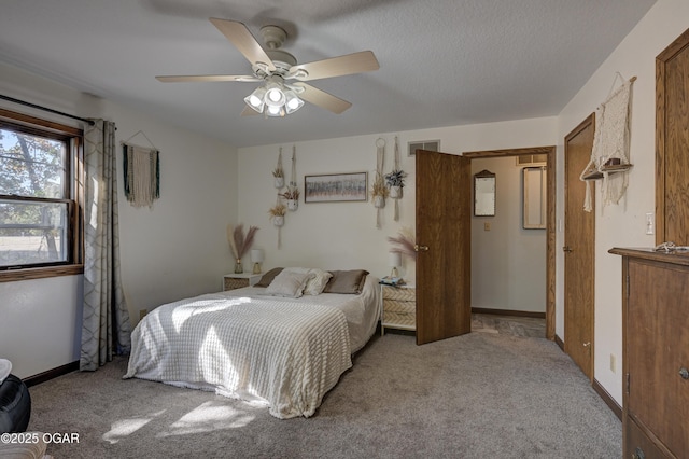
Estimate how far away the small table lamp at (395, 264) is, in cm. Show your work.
Edges: (395, 251), (396, 277)
True size ≈ 31.3 cm
Size in pixels = √((396 − 395)² + (277 − 251)²) = 26 px
Focal length ≈ 330 px
Distance from the camera = focal length × true size / size in pixels = 330 × 31.3 / 26 = 397.3 cm
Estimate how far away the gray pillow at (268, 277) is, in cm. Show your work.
Edges: (253, 286), (283, 268)
True size ≈ 43.5 cm
Size in pixels = √((283 − 253)² + (286 − 268)²) = 35 px
Distance from the camera = focal length × true size / size in pixels = 330 × 43.5 / 35 = 410.1 cm
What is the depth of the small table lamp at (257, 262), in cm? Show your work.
Edges: (256, 248), (256, 274)
True size ≈ 36.1 cm
Size in pixels = 274 − 248 = 26 px
Distance from the camera = focal length × true size / size in pixels = 330 × 36.1 / 26 = 458.2 cm
